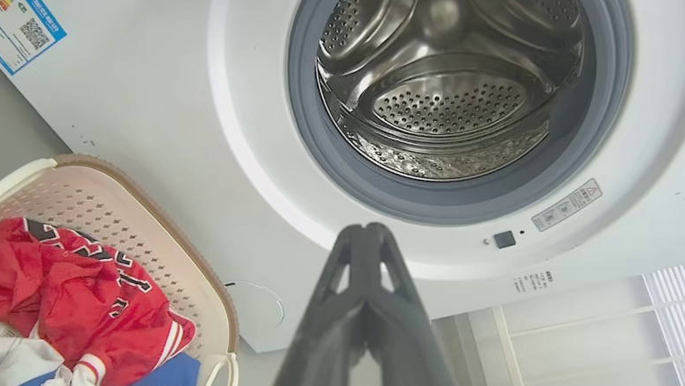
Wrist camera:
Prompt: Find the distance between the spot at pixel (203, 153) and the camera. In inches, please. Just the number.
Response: 21

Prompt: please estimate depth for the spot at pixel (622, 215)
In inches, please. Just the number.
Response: 18

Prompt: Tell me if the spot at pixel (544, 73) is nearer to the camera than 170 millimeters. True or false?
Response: False

